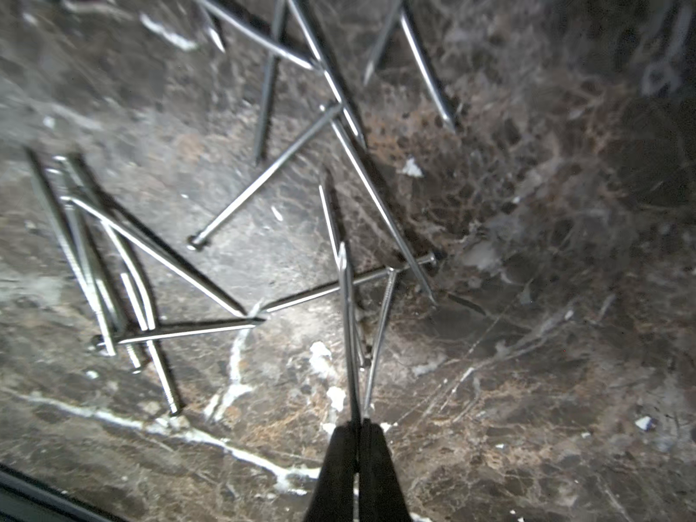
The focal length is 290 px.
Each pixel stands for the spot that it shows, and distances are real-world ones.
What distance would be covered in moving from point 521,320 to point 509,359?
18 mm

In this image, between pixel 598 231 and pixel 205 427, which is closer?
pixel 598 231

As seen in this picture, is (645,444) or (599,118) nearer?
(599,118)

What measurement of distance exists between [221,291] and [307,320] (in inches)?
1.49

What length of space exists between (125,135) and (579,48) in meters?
0.150

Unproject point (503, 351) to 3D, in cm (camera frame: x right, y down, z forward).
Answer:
(6.5, 3.6, 12.1)

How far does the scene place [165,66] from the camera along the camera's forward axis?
0.098 m

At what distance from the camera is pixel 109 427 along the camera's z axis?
0.515 ft

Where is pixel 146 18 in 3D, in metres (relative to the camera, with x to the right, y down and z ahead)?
(-0.063, -0.070, 0.094)

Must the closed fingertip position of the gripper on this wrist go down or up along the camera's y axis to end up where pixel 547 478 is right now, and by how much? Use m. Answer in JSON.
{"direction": "down", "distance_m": 0.049}

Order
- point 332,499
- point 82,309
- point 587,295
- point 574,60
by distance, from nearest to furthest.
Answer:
point 332,499
point 574,60
point 587,295
point 82,309

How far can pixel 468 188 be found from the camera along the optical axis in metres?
0.102

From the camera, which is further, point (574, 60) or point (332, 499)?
point (574, 60)

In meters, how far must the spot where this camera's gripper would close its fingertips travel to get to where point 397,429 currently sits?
0.056

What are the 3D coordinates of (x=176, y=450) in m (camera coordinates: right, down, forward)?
(-0.093, 0.096, 0.158)

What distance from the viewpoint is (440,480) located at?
0.487ft

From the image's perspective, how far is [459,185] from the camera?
0.333 ft

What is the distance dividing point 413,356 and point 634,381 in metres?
0.094

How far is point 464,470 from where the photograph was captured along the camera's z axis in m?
0.145

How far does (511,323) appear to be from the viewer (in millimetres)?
117

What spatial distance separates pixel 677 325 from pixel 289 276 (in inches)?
6.04

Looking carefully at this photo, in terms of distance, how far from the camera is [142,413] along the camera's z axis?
152 mm

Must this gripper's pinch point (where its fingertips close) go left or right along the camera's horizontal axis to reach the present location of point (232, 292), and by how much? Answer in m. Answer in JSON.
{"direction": "left", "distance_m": 0.051}

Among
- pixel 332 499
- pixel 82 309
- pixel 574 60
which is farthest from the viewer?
pixel 82 309

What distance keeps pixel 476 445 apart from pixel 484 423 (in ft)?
0.044

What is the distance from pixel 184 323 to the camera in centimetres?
13.1

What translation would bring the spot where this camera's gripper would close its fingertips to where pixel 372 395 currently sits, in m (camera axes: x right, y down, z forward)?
(0.009, 0.005, 0.041)
